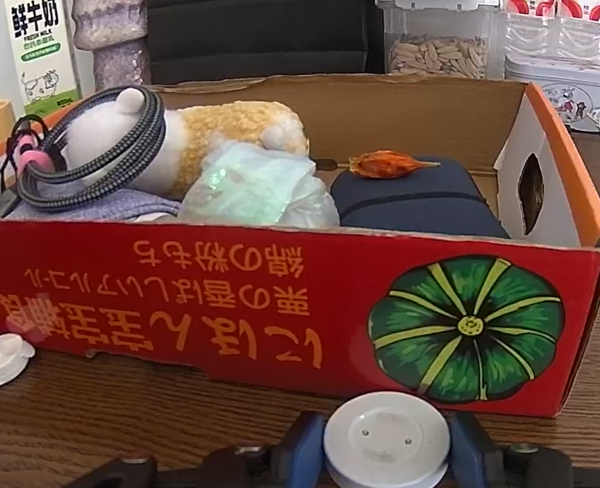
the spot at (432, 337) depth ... 15.5 cm
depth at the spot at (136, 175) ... 24.6 cm
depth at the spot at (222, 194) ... 18.6 cm
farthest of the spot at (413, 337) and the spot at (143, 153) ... the spot at (143, 153)
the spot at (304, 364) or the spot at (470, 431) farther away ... the spot at (304, 364)
